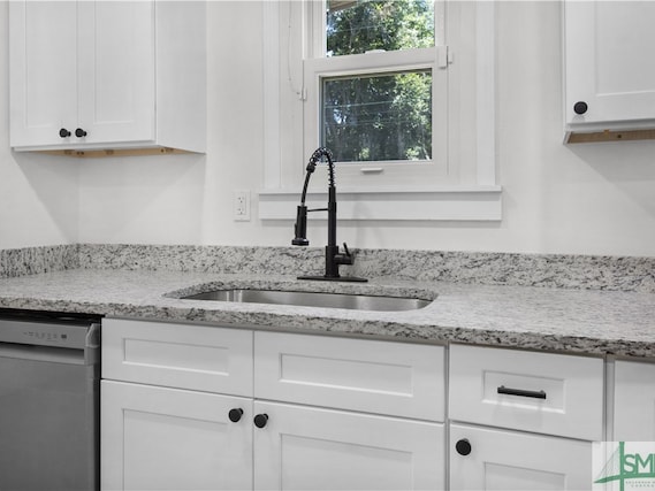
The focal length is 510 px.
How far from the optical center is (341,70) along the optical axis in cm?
194

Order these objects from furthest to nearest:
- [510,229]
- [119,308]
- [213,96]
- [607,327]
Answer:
1. [213,96]
2. [510,229]
3. [119,308]
4. [607,327]

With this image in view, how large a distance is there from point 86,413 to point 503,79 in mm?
1647

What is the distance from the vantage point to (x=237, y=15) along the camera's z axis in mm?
2044

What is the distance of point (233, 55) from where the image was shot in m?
2.05

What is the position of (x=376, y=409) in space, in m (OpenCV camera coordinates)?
(0.11, 0.38, 1.17)

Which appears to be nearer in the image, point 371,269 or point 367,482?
point 367,482

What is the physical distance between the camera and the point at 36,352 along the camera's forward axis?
1.46 meters

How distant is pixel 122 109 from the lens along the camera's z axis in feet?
6.06

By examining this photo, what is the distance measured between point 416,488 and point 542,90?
1291mm

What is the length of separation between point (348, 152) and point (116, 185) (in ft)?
3.39

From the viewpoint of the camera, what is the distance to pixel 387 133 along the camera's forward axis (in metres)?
1.91

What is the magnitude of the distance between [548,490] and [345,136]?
136 centimetres

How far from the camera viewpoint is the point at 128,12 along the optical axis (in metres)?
1.83

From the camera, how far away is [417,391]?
1.14 m

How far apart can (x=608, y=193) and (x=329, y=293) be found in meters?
0.96

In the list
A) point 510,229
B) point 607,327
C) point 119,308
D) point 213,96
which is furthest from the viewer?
point 213,96

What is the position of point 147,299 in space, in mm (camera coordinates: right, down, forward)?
(-498, 150, 1433)

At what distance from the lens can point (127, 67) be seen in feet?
6.01

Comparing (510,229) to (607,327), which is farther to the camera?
(510,229)

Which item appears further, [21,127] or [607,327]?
[21,127]

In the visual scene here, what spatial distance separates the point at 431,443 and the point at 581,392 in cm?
34

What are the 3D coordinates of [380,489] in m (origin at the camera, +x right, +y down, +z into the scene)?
(0.12, 0.56, 1.18)
